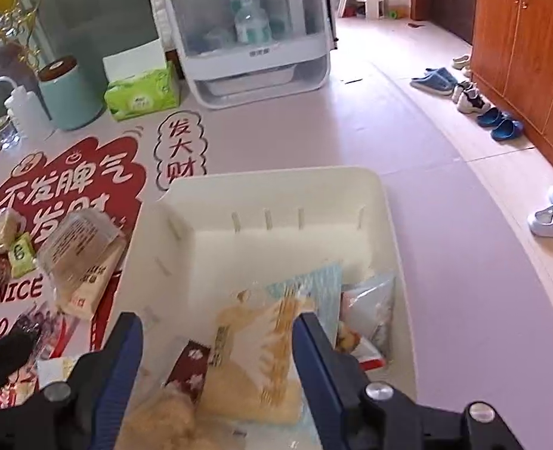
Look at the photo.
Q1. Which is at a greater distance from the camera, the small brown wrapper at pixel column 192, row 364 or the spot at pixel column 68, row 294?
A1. The spot at pixel column 68, row 294.

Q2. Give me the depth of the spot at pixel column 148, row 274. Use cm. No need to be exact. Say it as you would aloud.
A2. Thirty-four centimetres.

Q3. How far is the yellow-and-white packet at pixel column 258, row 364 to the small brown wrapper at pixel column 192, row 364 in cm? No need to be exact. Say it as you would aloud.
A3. Seven centimetres.

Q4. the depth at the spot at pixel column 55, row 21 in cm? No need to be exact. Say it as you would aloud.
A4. Fifty-six centimetres.

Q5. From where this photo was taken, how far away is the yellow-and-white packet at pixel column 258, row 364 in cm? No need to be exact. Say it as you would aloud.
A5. Twenty-eight centimetres.

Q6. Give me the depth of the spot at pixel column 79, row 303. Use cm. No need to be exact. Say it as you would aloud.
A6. Thirty-six centimetres.

